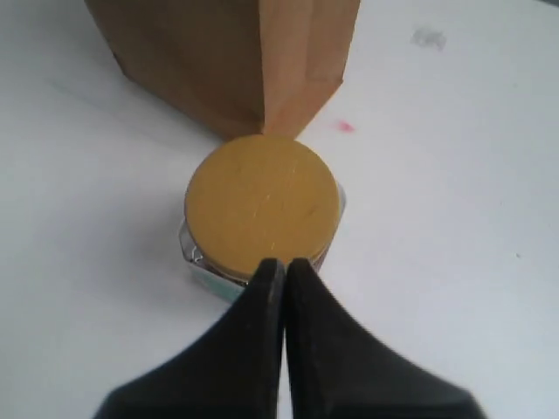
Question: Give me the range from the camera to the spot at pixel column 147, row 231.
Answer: approximately 16.3 in

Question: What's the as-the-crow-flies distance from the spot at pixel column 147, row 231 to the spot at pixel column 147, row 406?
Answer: approximately 15.0 in

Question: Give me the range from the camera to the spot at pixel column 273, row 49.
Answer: approximately 11.7 in

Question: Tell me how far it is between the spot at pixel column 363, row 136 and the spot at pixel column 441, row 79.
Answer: approximately 4.7 in

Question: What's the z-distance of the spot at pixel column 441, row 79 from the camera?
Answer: approximately 19.3 in

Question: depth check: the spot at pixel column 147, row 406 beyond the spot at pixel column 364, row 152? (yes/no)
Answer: no

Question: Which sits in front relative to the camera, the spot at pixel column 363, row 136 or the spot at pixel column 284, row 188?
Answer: the spot at pixel column 284, row 188

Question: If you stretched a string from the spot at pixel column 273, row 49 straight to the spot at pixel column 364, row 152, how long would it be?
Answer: approximately 7.4 in

